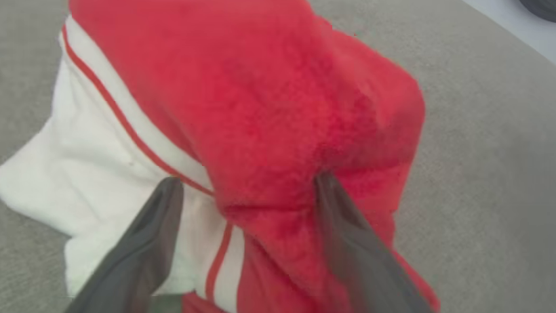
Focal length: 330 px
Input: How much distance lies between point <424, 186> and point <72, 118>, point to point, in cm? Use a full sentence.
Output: Point <72, 118> lies at a distance from point <424, 186> of about 19.9 centimeters.
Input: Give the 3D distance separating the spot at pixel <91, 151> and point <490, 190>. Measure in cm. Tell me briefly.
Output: Straight-line distance, the spot at pixel <91, 151> to point <490, 190>: 24.9 centimeters.
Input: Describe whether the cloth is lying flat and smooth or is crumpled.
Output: Crumpled
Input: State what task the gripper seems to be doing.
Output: The gripper seems to be grasping or handling a piece of red and white fabric on a grey surface.
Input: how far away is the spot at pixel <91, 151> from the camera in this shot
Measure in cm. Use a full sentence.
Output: From the lens, the spot at pixel <91, 151> is about 12.3 centimeters away.
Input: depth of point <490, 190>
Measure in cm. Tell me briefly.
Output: The depth of point <490, 190> is 23.6 centimeters.
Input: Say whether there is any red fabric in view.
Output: Yes, there is.
